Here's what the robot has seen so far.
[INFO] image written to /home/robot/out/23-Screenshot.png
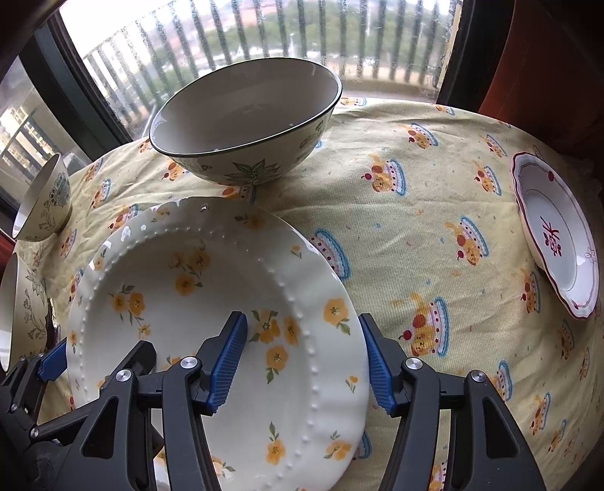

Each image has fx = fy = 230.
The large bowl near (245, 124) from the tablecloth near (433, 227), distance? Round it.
6 in

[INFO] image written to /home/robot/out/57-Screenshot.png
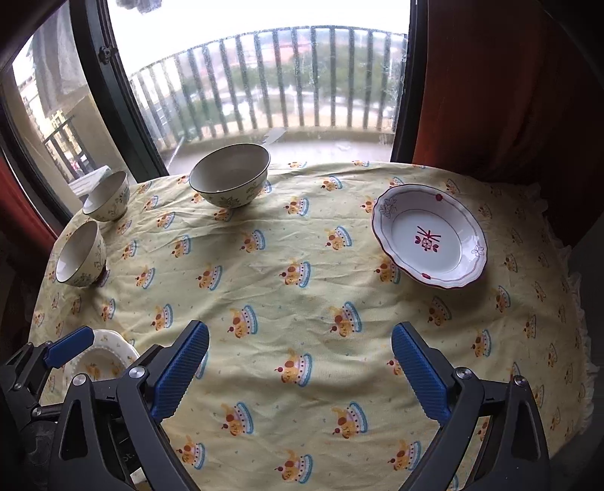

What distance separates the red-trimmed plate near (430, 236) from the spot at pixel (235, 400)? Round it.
13 in

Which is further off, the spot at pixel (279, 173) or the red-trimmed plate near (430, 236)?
The spot at pixel (279, 173)

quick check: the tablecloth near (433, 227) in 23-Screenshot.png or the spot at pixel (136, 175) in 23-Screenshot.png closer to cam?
The tablecloth near (433, 227) in 23-Screenshot.png

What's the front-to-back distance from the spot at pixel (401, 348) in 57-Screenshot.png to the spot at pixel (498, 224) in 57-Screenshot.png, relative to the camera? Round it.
8 in

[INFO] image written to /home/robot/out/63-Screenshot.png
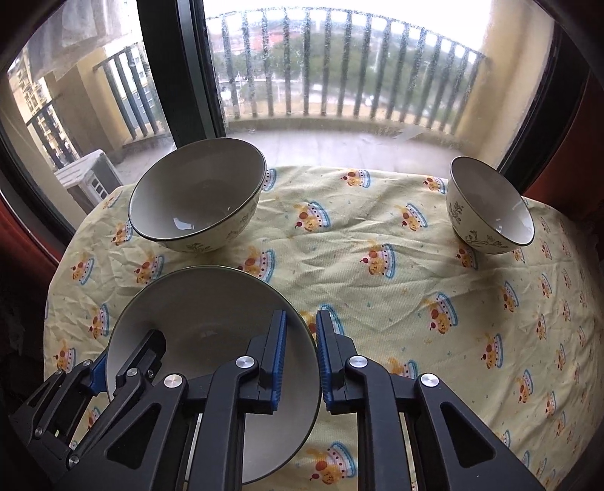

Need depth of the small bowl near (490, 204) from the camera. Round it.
8 in

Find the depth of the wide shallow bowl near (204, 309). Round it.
5 in

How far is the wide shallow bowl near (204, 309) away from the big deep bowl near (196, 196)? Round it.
5 in

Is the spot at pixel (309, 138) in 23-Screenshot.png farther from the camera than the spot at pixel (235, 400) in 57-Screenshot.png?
Nope

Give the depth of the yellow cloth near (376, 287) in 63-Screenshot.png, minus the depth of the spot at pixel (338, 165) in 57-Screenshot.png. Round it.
-8 in

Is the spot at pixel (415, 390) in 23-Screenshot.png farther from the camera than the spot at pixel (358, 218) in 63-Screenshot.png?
Nope

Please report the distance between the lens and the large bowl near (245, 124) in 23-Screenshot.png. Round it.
6 in

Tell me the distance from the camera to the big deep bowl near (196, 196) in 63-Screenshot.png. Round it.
8 in

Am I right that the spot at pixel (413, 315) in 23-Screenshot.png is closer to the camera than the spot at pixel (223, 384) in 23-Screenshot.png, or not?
Nope

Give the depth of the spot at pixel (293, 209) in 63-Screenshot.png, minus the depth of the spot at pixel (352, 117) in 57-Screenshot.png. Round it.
-10 in

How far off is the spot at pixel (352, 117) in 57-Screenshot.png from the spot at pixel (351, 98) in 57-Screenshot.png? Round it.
2 in

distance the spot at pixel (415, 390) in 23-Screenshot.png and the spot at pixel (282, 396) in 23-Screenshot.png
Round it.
3 in

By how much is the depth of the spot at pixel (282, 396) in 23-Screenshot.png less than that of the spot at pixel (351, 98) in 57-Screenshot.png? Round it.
14 in

